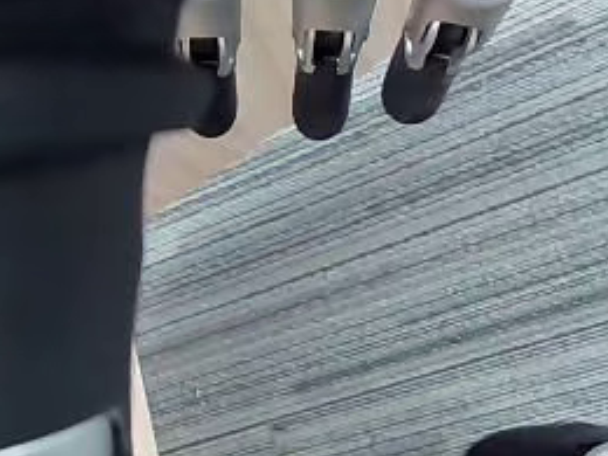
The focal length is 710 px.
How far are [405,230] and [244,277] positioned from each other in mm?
157

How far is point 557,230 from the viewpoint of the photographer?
614 mm

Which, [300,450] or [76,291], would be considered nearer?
[76,291]

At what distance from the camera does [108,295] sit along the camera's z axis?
0.066 meters

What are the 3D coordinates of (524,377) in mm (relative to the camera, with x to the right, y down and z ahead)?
(177, 123, 590)

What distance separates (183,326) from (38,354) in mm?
638

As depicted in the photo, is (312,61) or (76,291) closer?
(76,291)

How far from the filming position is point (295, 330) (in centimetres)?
65.3

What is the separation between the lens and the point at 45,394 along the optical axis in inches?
2.46

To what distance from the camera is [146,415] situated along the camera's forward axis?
67.1 cm

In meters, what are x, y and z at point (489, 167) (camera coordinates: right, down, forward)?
(0.158, -0.051, 0.644)

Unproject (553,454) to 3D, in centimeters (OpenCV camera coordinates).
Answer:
(17.7, 16.4, 52.1)

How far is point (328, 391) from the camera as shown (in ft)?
2.067

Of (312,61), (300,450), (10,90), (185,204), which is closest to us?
(10,90)

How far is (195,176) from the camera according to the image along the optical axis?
2.340ft

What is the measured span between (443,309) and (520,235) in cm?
8.9

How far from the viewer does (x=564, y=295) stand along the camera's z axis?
599mm

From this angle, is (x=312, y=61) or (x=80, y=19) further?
(x=312, y=61)

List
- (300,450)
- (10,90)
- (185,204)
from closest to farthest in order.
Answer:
(10,90) → (300,450) → (185,204)

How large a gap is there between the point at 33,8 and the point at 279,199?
0.637 metres

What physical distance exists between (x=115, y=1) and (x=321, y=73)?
5.30 inches

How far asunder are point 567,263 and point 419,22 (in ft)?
1.605

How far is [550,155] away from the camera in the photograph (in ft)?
2.078
